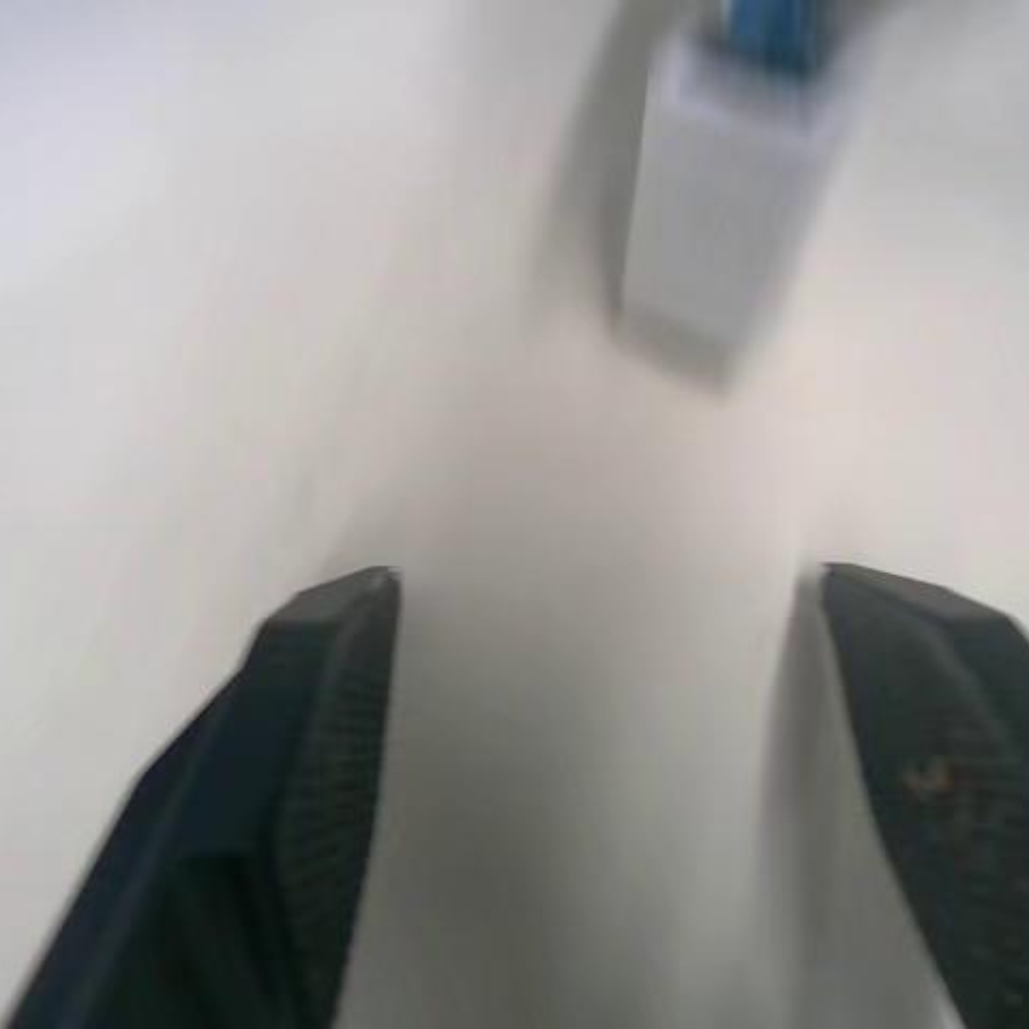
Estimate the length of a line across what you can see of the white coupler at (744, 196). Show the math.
Physical size ≈ 1.9 cm
Opposite edges: (641, 165), (809, 216)
Size in pixels = sqrt((809 - 641)^2 + (216 - 165)^2) = 176 px
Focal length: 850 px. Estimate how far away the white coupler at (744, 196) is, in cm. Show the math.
Depth = focal length * physical size / size in pixels = 850 * 1.9 / 176 = 9.2 cm
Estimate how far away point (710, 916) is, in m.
0.090
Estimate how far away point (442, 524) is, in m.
0.107
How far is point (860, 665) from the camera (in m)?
0.093
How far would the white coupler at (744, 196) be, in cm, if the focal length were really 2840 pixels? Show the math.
Depth = focal length * physical size / size in pixels = 2840 * 1.9 / 176 = 30.7 cm
